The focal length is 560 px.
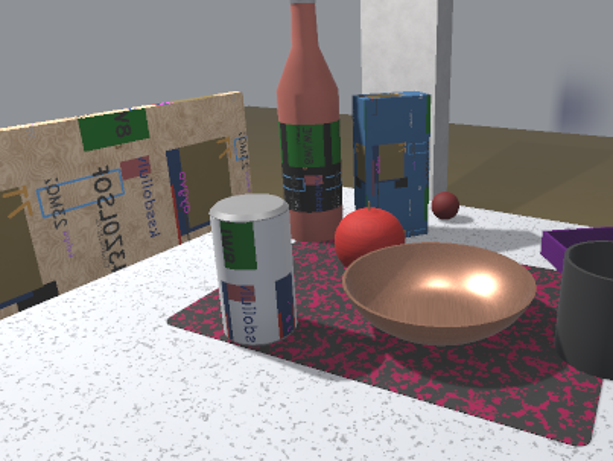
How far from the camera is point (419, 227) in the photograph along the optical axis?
71.7 cm

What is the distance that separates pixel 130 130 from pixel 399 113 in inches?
16.90

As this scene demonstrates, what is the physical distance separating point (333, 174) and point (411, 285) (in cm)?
19.9

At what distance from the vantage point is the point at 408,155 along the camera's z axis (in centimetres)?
67.9

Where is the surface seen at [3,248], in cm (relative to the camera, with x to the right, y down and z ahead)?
(-38.0, 2.3, 76.1)

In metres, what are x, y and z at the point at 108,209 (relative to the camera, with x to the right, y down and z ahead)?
(-0.289, -0.032, 0.869)

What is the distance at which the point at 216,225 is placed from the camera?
0.467 m

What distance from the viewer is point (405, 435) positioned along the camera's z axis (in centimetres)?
37.9

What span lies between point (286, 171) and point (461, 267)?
0.256m

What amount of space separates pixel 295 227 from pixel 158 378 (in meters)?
0.302

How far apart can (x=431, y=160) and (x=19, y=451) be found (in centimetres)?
199.5

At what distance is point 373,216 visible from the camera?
589 mm

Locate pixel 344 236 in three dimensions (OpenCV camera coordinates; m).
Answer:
(0.041, 0.006, 0.591)

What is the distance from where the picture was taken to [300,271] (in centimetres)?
64.0

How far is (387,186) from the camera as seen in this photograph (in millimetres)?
684

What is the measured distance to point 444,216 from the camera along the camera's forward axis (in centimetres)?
75.8

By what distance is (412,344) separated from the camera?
482 millimetres
